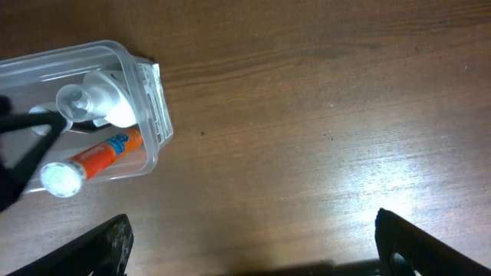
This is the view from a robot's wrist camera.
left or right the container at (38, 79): Left.
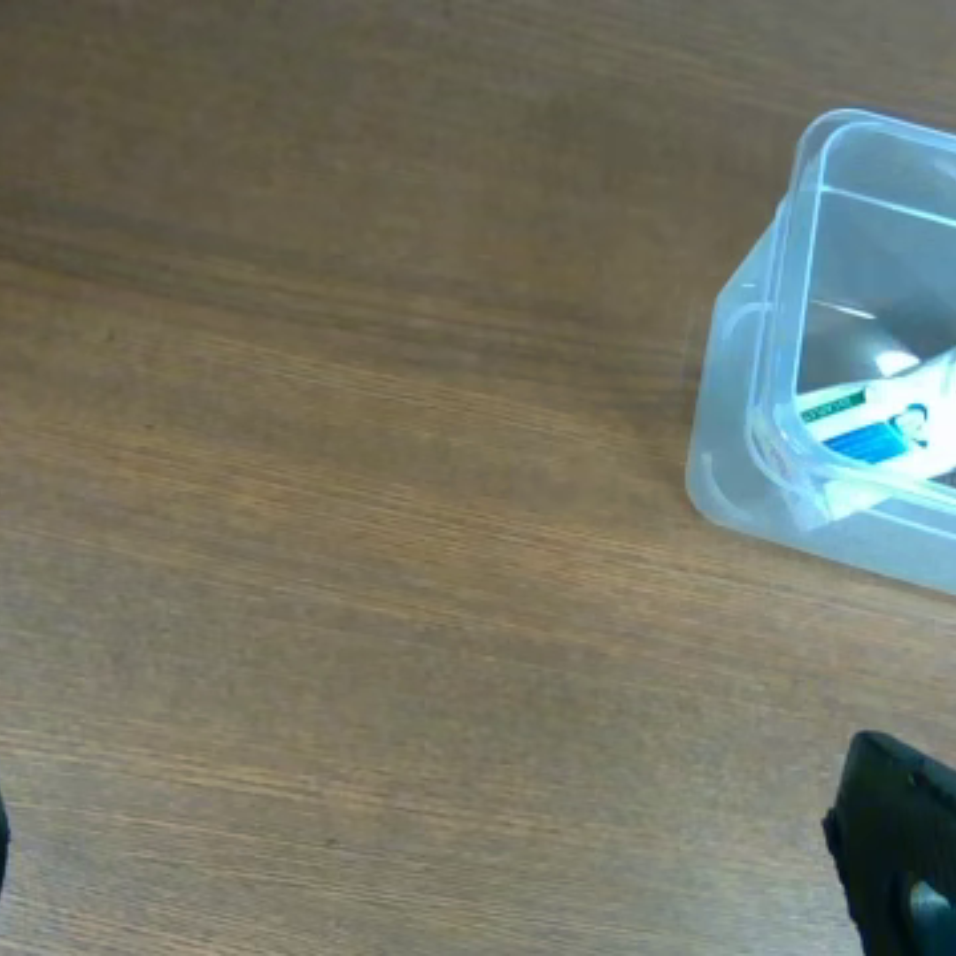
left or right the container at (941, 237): Right.
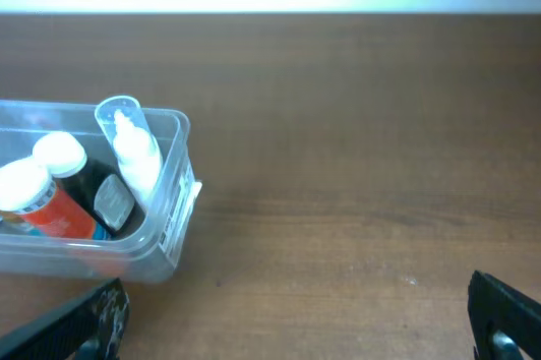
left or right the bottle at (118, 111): Left.
